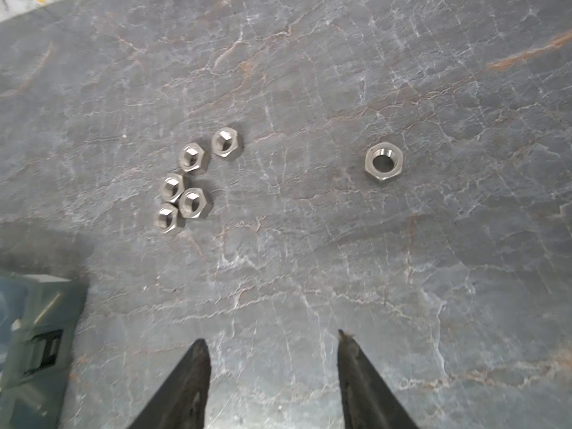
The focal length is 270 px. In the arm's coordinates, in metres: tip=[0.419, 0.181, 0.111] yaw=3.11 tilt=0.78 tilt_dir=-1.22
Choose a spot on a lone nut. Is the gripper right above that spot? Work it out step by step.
Lone nut: at (383, 162)
Where the gripper would land: (318, 314)
Gap right in the image ≈ 0.051 m
Gap up in the image ≈ 0.097 m
Image right, in the arm's axes = (cos(yaw), sin(yaw)) = (cos(3.11), sin(3.11)) = (-1.000, 0.032)
Image up, in the arm's axes = (-sin(yaw), cos(yaw)) = (-0.032, -1.000)
Move = gap right * image right + gap up * image up = 0.051 * (-1.000, 0.032) + 0.097 * (-0.032, -1.000) = (-0.054, -0.095) m
Target = tip + move = (0.419, 0.181) + (-0.054, -0.095) = (0.365, 0.086) m
Length of the move = sqrt((-0.054)^2 + (-0.095)^2) = 0.109 m
Lined up (within 0.02 m)? 0.109 >= 0.02, so no
